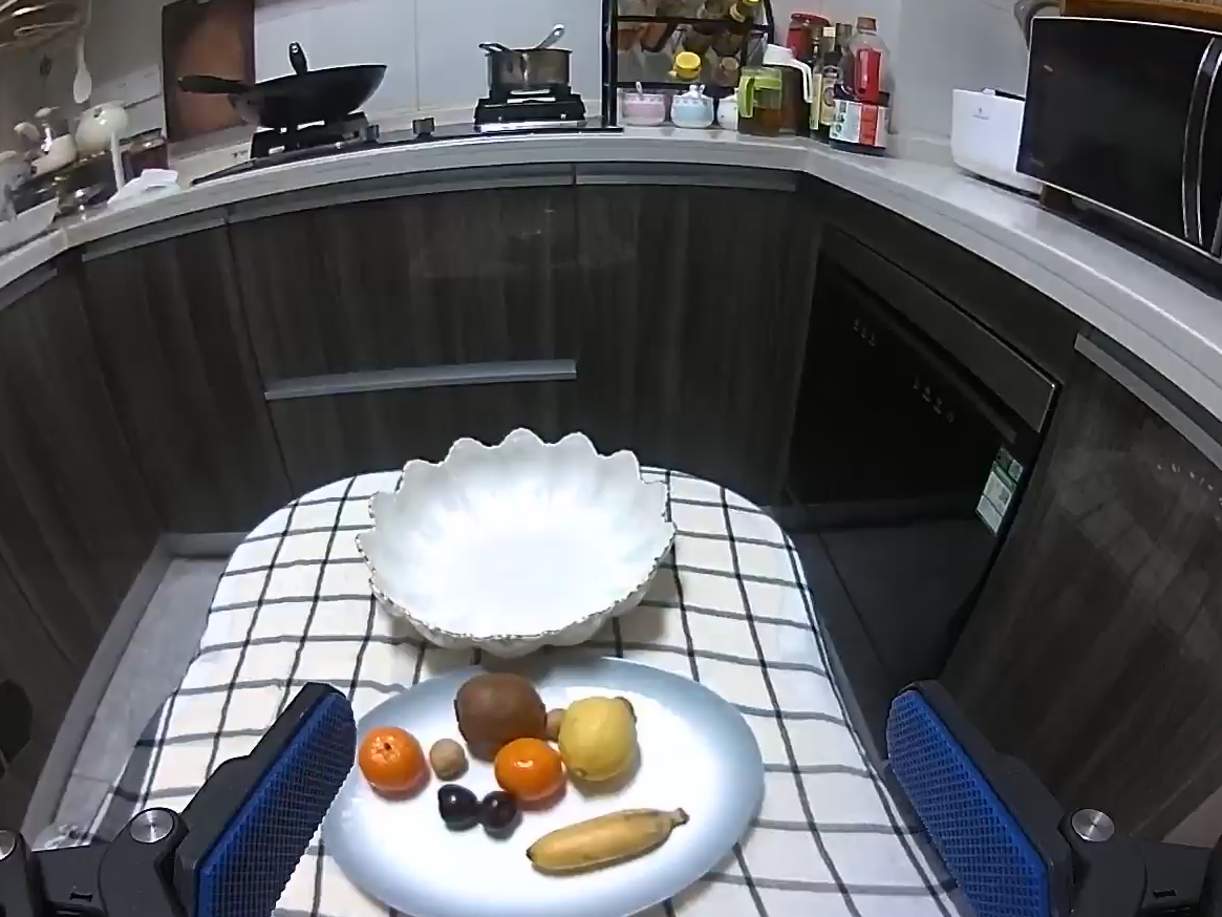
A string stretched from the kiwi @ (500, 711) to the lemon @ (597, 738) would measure 72 mm.
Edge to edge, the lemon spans 51 mm.
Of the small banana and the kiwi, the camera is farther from the kiwi.
